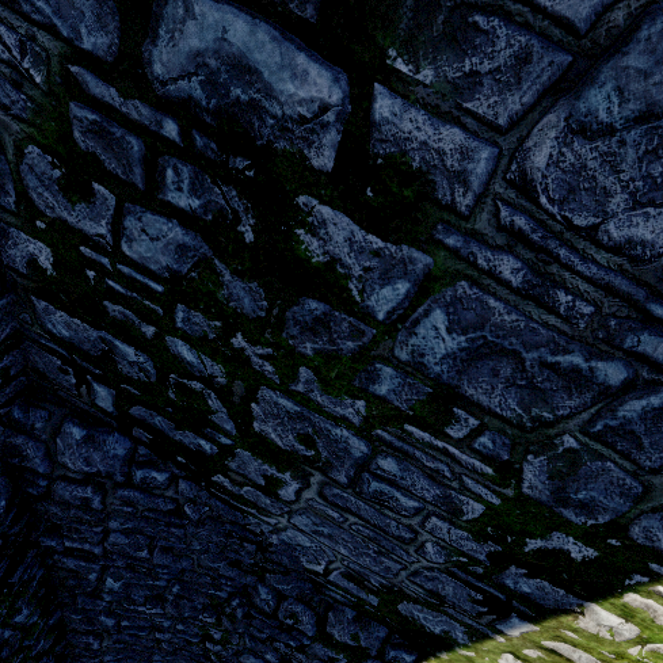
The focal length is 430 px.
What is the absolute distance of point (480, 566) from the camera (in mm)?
3947

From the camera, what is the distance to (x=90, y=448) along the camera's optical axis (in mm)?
4912

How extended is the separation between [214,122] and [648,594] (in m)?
4.67

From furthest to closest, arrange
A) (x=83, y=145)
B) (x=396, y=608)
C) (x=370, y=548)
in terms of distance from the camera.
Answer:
(x=396, y=608), (x=370, y=548), (x=83, y=145)

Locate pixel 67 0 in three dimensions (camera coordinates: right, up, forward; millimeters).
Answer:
(-1367, 1702, 2395)

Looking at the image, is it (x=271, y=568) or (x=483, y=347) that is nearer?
(x=483, y=347)

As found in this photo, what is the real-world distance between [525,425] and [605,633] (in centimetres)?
275

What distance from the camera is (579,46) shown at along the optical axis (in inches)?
68.5

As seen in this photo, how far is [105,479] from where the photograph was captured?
509 cm

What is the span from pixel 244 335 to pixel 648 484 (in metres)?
2.97

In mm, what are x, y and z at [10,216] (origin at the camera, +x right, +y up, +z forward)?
(-2519, 888, 3528)

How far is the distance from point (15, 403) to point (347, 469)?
3912 mm

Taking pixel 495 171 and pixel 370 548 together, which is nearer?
pixel 495 171

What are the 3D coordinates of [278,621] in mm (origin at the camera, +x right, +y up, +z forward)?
(-746, -4129, 5910)

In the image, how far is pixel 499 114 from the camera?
1957mm

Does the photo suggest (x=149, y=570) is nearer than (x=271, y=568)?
No

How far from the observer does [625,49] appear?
5.56ft

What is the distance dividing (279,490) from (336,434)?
4.28 feet

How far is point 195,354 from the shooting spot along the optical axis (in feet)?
12.1

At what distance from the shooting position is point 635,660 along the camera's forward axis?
3.93m

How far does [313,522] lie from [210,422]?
5.25 feet

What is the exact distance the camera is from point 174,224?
2973 millimetres

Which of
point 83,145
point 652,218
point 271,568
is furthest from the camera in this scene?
point 271,568
